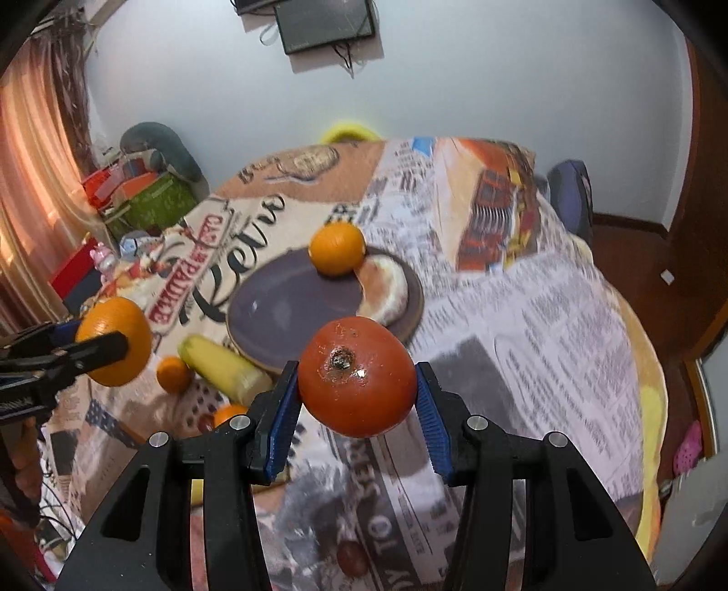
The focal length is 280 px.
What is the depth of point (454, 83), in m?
0.886
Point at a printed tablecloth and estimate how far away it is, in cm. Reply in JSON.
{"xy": [523, 318], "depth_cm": 22.6}
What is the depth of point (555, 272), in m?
0.254
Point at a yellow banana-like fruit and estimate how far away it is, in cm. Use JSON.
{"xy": [219, 364], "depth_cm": 21.7}
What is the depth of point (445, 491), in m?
0.148
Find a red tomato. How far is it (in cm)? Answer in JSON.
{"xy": [357, 387], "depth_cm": 9.3}
